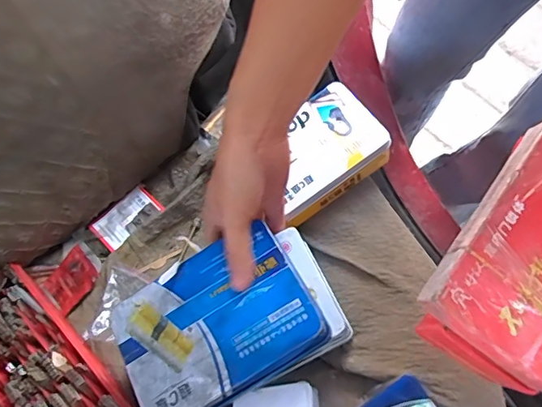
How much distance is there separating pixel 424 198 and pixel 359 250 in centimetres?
28.2

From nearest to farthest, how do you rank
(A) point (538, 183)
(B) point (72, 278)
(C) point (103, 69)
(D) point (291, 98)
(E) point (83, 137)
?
(A) point (538, 183)
(D) point (291, 98)
(C) point (103, 69)
(E) point (83, 137)
(B) point (72, 278)

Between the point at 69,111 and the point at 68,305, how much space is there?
210mm

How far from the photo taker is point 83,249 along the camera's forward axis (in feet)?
1.680

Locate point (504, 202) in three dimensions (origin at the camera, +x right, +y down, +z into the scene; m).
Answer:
(0.130, -0.001, 0.273)

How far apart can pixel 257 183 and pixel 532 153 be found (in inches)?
6.81

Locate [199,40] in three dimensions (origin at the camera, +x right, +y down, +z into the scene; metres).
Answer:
(-0.059, -0.134, 0.406)

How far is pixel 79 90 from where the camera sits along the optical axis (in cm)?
39.1

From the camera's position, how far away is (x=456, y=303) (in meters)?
0.260

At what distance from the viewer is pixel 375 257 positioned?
0.447 metres

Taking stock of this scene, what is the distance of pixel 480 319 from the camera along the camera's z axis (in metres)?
0.259

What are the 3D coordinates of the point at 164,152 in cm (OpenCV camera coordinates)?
(-11.1, -5.3, 51.0)

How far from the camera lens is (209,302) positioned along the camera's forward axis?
1.216 feet

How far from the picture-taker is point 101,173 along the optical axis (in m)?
0.470

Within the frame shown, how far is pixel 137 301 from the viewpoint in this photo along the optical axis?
0.387 metres

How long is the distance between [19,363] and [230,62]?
1.194 feet

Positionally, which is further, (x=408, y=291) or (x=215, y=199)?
(x=408, y=291)

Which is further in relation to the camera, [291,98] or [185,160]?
[185,160]

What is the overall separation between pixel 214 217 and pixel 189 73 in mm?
136

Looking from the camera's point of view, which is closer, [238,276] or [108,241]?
[238,276]

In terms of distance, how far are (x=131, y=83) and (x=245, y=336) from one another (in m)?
0.223

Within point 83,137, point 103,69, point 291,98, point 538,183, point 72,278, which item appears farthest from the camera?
point 72,278

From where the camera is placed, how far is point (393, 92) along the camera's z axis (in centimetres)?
69.2
